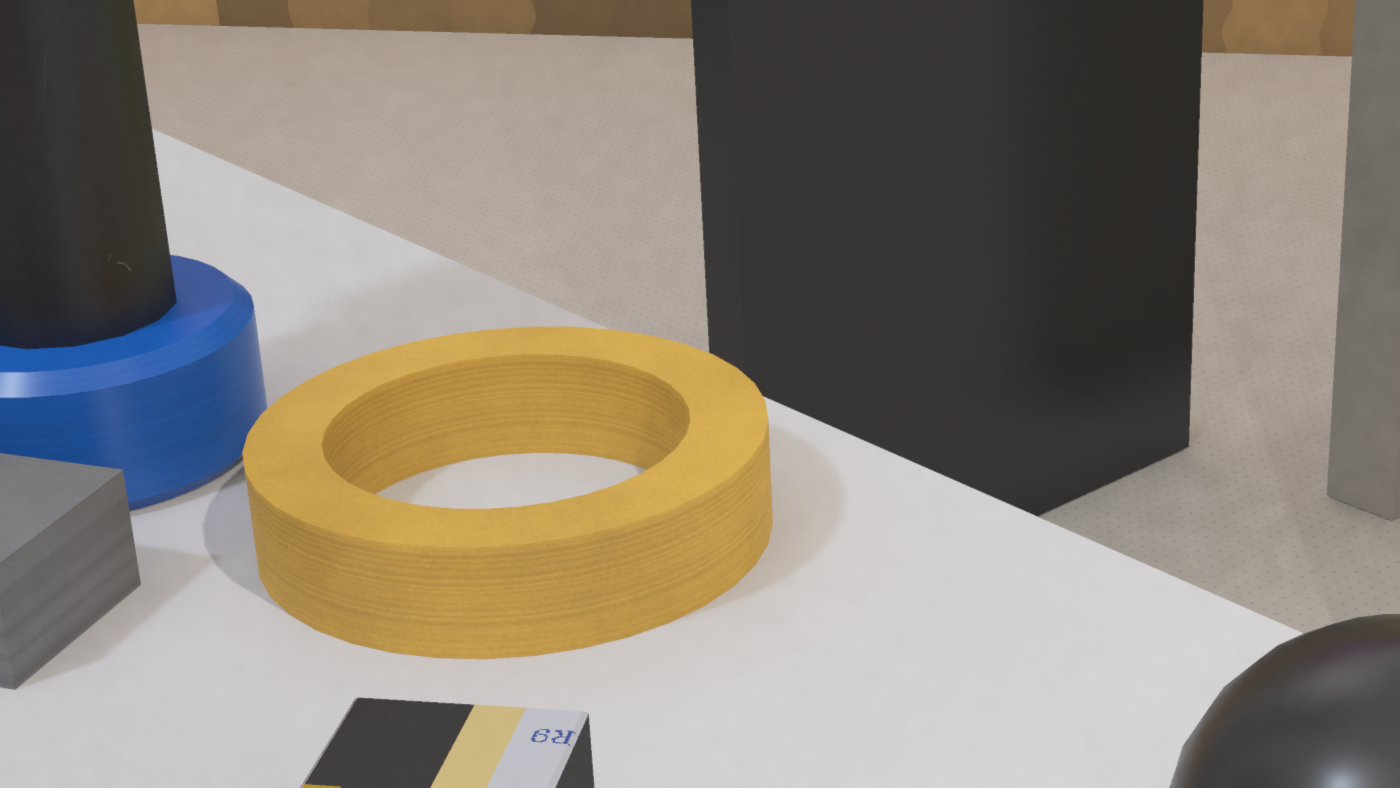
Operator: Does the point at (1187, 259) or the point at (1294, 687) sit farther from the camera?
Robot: The point at (1187, 259)
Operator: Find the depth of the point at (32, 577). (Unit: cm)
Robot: About 47.8 centimeters
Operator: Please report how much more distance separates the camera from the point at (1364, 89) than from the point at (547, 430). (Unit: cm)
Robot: About 171.2 centimeters
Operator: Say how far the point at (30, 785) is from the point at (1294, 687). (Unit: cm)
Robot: About 22.9 centimeters
